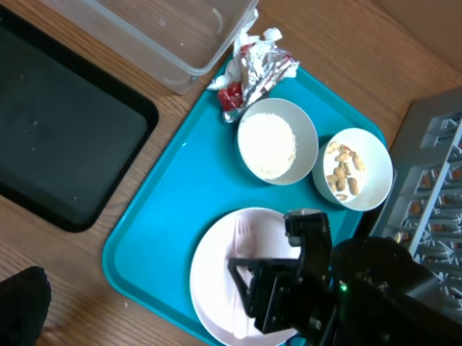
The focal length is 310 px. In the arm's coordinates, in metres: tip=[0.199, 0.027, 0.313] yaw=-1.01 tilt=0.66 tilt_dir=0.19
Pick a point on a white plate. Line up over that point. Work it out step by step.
White plate: at (211, 283)
Where the gripper would land: (129, 235)
Gap right in the image ≈ 0.107 m
Gap up in the image ≈ -0.063 m
Image right, in the arm's axes = (cos(yaw), sin(yaw)) = (cos(-1.01), sin(-1.01)) = (0.532, -0.847)
Image up, in the arm's axes = (-sin(yaw), cos(yaw)) = (0.847, 0.532)
Move = gap right × image right + gap up × image up = 0.107 × (0.532, -0.847) + (-0.063) × (0.847, 0.532) = (0.004, -0.124) m
Target = tip + move = (0.199, 0.027) + (0.004, -0.124) = (0.203, -0.097) m
Length of the move = √(0.004² + (-0.124)²) = 0.124 m
Already lined up (within 0.02 m)? 0.124 ≥ 0.02, so no
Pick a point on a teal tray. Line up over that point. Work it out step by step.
Teal tray: at (200, 185)
Where the gripper would land: (129, 235)
Gap right in the image ≈ 0.094 m
Gap up in the image ≈ 0.067 m
Image right, in the arm's axes = (cos(yaw), sin(yaw)) = (cos(-1.01), sin(-1.01)) = (0.532, -0.847)
Image up, in the arm's axes = (-sin(yaw), cos(yaw)) = (0.847, 0.532)
Move = gap right × image right + gap up × image up = 0.094 × (0.532, -0.847) + 0.067 × (0.847, 0.532) = (0.107, -0.044) m
Target = tip + move = (0.199, 0.027) + (0.107, -0.044) = (0.306, -0.017) m
Length of the move = √(0.107² + (-0.044)²) = 0.116 m
Already lined up (within 0.02 m)? 0.116 ≥ 0.02, so no
